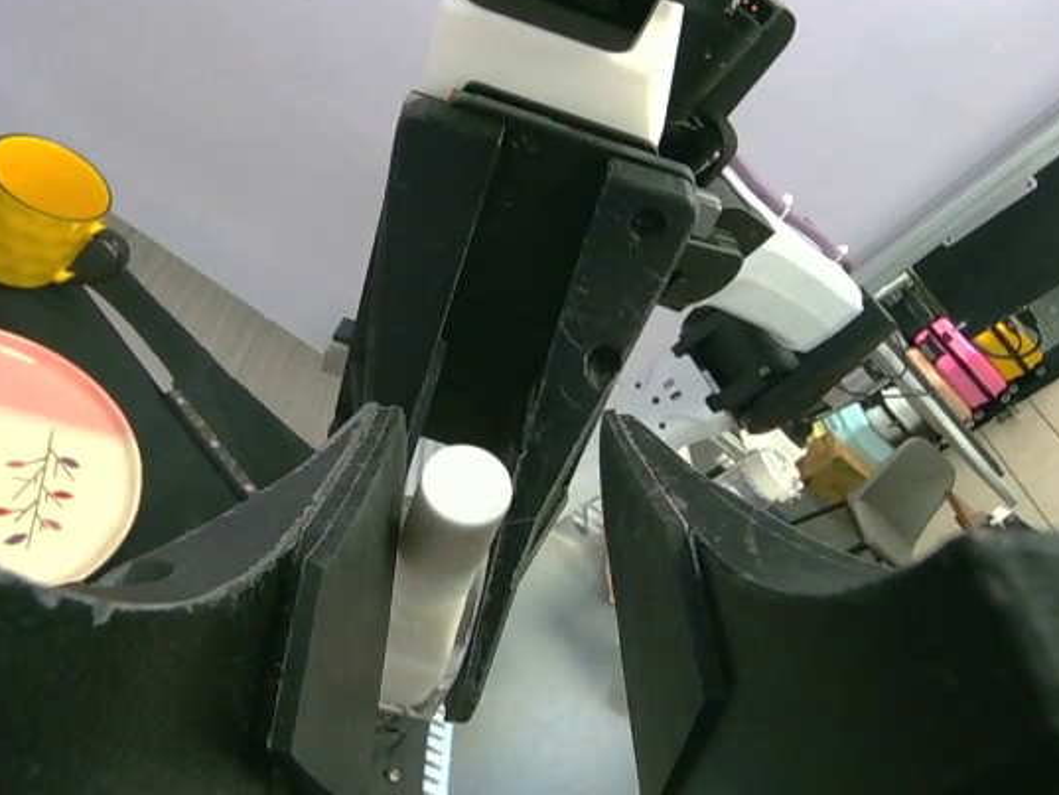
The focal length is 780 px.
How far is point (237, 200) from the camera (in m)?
0.776
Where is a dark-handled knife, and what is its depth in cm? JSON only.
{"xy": [133, 340], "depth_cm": 64.0}
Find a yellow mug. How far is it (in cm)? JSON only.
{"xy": [28, 223], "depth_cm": 55.0}
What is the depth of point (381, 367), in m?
0.172
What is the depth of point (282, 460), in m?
0.659
